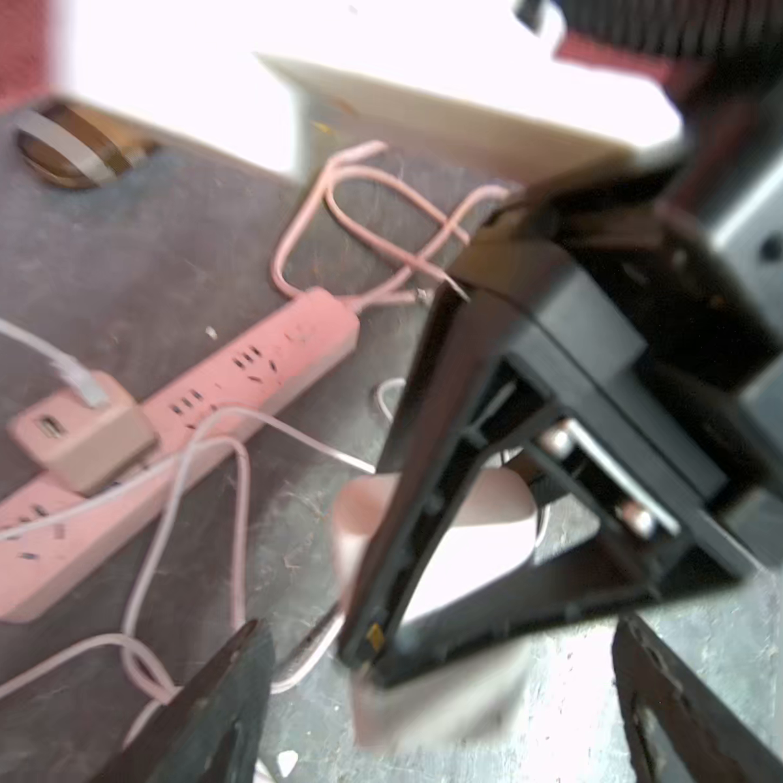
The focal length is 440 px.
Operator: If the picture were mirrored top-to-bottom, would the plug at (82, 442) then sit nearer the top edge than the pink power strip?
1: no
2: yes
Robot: 1
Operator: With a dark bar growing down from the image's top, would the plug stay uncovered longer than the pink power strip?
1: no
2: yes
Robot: 1
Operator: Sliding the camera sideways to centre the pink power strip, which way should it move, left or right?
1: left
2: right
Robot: 1
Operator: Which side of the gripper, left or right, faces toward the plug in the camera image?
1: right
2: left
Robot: 2
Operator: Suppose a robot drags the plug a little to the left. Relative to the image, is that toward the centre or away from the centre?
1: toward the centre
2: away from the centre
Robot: 2
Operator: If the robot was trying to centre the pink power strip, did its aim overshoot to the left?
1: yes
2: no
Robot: 2
